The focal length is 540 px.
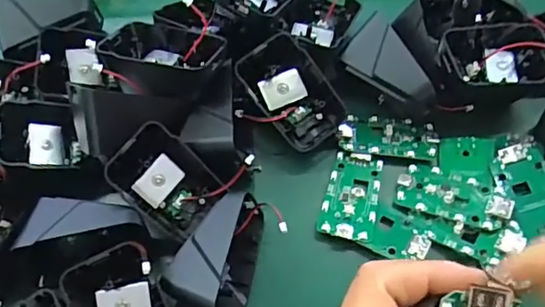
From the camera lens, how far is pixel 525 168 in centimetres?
31.8

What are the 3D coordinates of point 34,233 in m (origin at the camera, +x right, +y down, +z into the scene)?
(-0.124, 0.042, 0.281)

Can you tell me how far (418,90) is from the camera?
321 millimetres

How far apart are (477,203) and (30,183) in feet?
0.863

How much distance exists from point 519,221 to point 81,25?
11.85 inches

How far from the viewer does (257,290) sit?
322 mm

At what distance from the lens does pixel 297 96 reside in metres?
0.345

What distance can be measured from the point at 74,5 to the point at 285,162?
177 mm

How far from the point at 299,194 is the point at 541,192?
0.141 m

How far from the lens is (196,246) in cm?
28.5

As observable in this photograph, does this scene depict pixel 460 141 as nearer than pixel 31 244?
No

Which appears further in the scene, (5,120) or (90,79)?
(90,79)

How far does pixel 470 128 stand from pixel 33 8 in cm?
30.2

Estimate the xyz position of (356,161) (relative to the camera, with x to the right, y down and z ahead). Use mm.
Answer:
(52, 5, 338)

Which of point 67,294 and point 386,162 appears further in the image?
point 386,162

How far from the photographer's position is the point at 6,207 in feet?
1.038

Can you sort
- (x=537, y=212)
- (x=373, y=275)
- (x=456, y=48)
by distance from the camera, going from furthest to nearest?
(x=456, y=48)
(x=537, y=212)
(x=373, y=275)

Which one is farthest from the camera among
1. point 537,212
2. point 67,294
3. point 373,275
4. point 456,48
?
point 456,48

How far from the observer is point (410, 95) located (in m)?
0.324

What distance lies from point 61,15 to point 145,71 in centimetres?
8.8

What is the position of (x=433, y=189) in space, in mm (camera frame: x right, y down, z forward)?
(96, 22, 324)

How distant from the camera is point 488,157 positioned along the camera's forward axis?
1.082 feet

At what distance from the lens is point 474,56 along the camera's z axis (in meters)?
0.339
